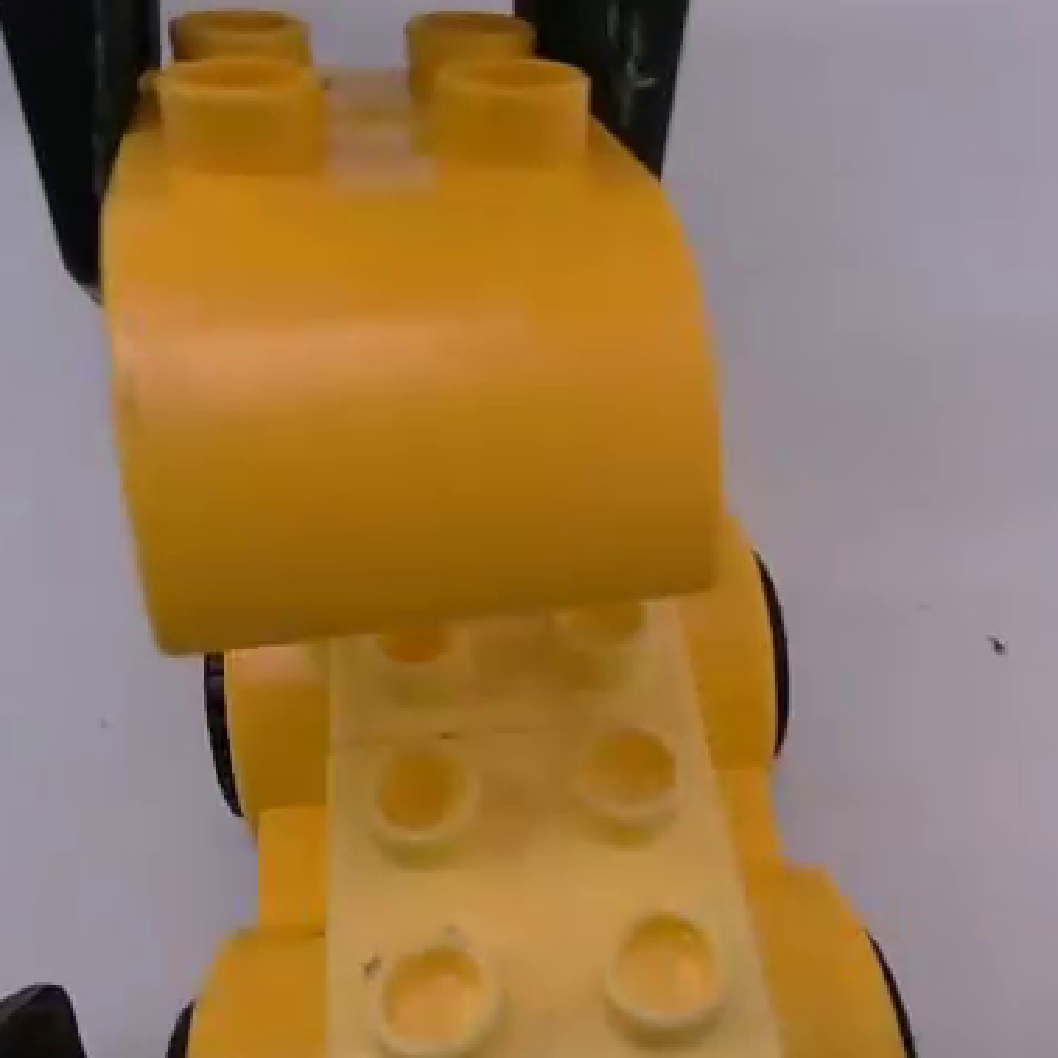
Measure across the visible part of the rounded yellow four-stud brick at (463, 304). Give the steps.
Physical size ≈ 3.2 cm
Edges: (109, 344), (696, 278)
Apparent size = √((696 − 109)² + (344 − 278)²) = 591 px
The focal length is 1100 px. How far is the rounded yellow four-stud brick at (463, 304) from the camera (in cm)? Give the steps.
Depth = focal length × physical size ÷ apparent size = 1100 × 3.2 ÷ 591 = 6.0 cm
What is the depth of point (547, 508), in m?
0.06
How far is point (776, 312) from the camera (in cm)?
20.0
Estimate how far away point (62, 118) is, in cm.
6.9
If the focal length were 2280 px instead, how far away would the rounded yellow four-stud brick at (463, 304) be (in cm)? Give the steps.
Depth = focal length × physical size ÷ apparent size = 2280 × 3.2 ÷ 591 = 12.3 cm
